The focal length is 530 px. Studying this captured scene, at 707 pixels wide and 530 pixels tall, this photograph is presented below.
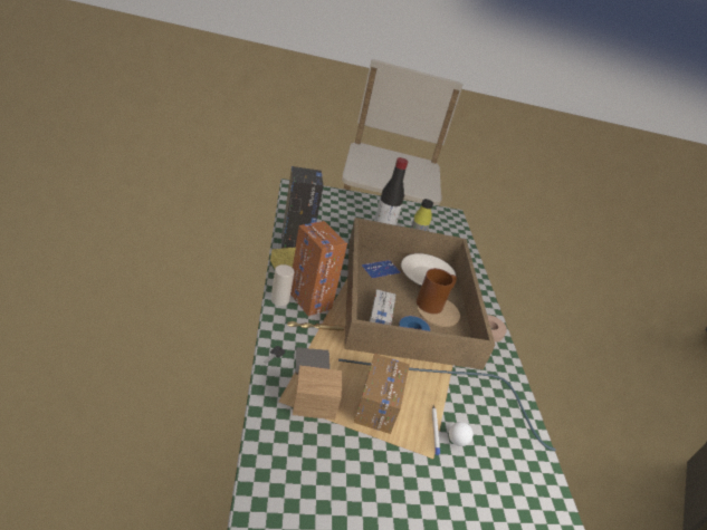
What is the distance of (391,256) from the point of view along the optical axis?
1387mm

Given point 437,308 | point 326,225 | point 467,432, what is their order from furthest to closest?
point 437,308 > point 326,225 > point 467,432

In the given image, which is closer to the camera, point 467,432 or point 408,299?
point 467,432

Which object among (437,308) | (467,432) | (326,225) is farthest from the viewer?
(437,308)

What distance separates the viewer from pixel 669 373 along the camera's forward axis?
7.813 ft

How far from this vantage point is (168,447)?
1.618 meters

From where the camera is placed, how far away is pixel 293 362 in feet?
3.376

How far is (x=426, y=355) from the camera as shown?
3.575 ft

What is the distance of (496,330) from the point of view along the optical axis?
1.199 m

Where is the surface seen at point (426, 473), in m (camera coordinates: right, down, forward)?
(0.123, 0.353, 0.883)

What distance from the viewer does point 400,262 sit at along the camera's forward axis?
1.370 m

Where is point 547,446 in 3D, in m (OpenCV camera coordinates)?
(0.366, 0.343, 0.971)

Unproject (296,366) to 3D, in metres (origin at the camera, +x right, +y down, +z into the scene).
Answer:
(-0.107, 0.193, 1.012)

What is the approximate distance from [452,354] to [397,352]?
0.116 meters

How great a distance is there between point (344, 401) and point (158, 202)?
6.553 ft

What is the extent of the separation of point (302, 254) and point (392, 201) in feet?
1.170

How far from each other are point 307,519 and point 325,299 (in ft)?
1.535

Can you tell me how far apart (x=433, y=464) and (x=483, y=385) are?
23.8cm

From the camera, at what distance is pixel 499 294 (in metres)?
2.621

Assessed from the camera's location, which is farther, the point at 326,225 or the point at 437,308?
the point at 437,308

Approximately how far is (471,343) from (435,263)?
35.1 cm

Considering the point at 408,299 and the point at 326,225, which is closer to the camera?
the point at 326,225

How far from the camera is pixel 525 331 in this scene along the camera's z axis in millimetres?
2415
